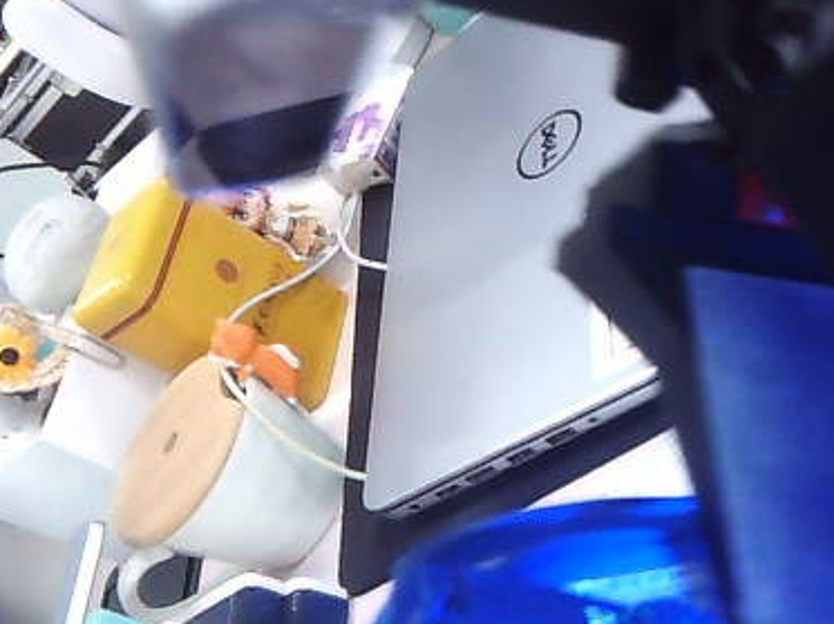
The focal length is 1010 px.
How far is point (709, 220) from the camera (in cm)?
14.7
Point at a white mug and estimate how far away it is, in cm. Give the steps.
Pixel: (209, 486)
Opposite edges: (121, 598), (271, 433)
Span in pixels = sqrt((271 - 121)^2 + (598 - 433)^2) = 223 px
True span: about 10.8 cm
Distance from the camera = focal length * true span / span in pixels = 1010 * 10.8 / 223 = 48.9 cm
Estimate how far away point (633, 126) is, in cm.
44.5
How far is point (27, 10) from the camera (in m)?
0.62
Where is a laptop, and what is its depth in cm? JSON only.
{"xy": [501, 363], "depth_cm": 42.9}
